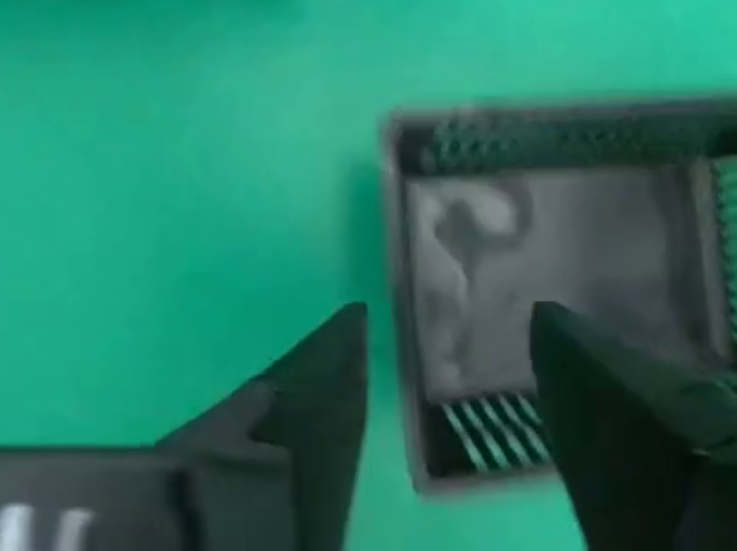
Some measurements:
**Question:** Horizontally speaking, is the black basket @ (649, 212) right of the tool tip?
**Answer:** yes

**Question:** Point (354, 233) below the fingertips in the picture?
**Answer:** No.

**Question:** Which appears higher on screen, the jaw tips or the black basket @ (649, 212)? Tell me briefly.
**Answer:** In the camera image, the black basket @ (649, 212) appears higher than the jaw tips.

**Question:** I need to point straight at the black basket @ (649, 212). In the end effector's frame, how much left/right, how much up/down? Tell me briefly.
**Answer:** Move the gripper 9.4 centimeters right and 2.4 centimeters down.

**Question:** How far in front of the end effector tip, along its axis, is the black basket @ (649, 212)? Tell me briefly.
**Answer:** 13.0 centimeters forward.

